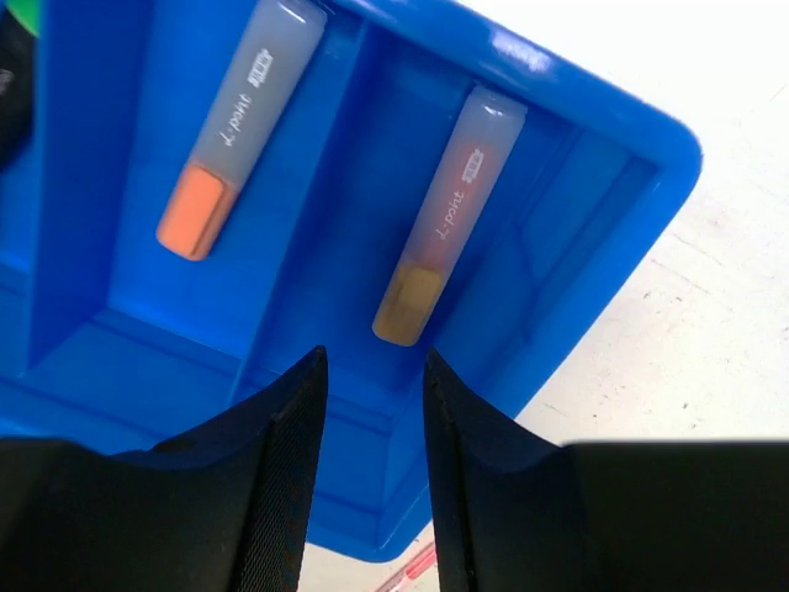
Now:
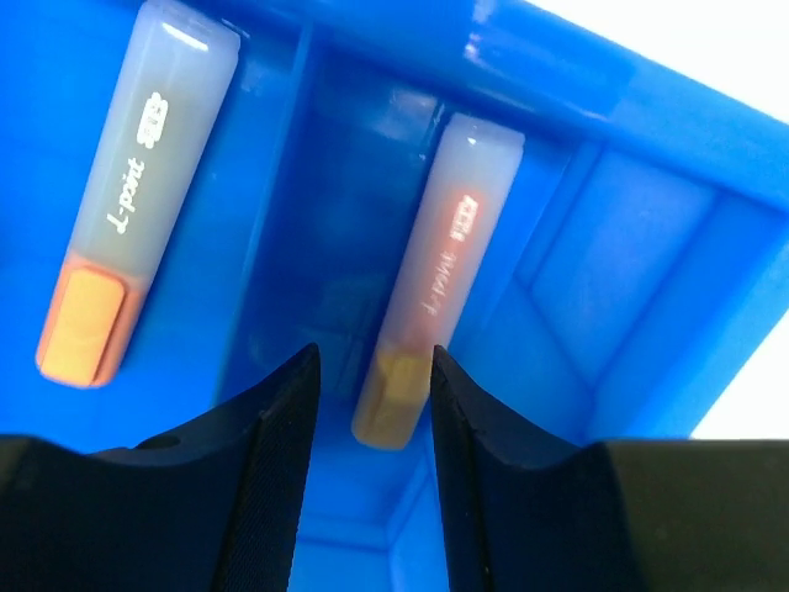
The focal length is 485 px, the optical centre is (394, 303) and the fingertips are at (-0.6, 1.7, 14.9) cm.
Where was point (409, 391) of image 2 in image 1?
[420, 298]
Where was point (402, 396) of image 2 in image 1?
[414, 301]
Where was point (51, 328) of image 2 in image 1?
[170, 210]
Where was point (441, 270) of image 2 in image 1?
[453, 205]
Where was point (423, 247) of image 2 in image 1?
[442, 185]
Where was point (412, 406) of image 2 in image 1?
[421, 310]
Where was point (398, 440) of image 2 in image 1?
[408, 338]
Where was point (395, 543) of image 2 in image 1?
[395, 428]
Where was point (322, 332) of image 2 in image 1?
[363, 244]
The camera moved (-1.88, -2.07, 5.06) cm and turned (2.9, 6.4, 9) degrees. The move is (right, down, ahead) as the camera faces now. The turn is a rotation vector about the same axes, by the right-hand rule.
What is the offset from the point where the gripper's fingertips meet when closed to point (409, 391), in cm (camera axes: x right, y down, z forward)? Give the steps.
In image 1: (420, 298)
Lens distortion: small
Corrected for the turn = (420, 298) rotated by (-2.9, -6.4, -9) degrees = (367, 323)
Parallax in y = 323 − 391 = -68 px
Pixels from centre = 323 − 303 = 20 px
Depth = (focal length × move down − pixels from centre × move ahead) / parallax = (485 × (-2.07) − 20 × 5.06) / (-68) = (-1003.95 − 101.2) / (-68) = -1105.15 / (-68) = 16.3 cm
Right of the camera = (x − centre x) × depth / focal length = (409 − 394) × 16.3 / 485 = 0.5 cm
Down from the camera = (y − centre y) × depth / focal length = (391 − 303) × 16.3 / 485 = 3.0 cm
Offset = (right, down, depth) − fingertips = (0.5, 3.0, 16.3) − (-0.6, 1.7, 14.9) = (1.1, 1.3, 1.4) cm
Between the fingers? maybe
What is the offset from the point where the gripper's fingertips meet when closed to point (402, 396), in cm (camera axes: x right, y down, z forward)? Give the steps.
In image 1: (414, 301)
Lens distortion: small
Corrected for the turn = (414, 301) rotated by (-2.9, -6.4, -9) degrees = (361, 327)
Parallax in y = 327 − 396 = -69 px
Pixels from centre = 327 − 303 = 24 px
Depth = (focal length × move down − pixels from centre × move ahead) / parallax = (485 × (-2.07) − 24 × 5.06) / (-69) = (-1003.95 − 121.44) / (-69) = -1125.39 / (-69) = 16.3 cm
Right of the camera = (x − centre x) × depth / focal length = (402 − 394) × 16.3 / 485 = 0.3 cm
Down from the camera = (y − centre y) × depth / focal length = (396 − 303) × 16.3 / 485 = 3.1 cm
Offset = (right, down, depth) − fingertips = (0.3, 3.1, 16.3) − (-0.6, 1.7, 14.9) = (0.9, 1.4, 1.4) cm
Between the fingers? no
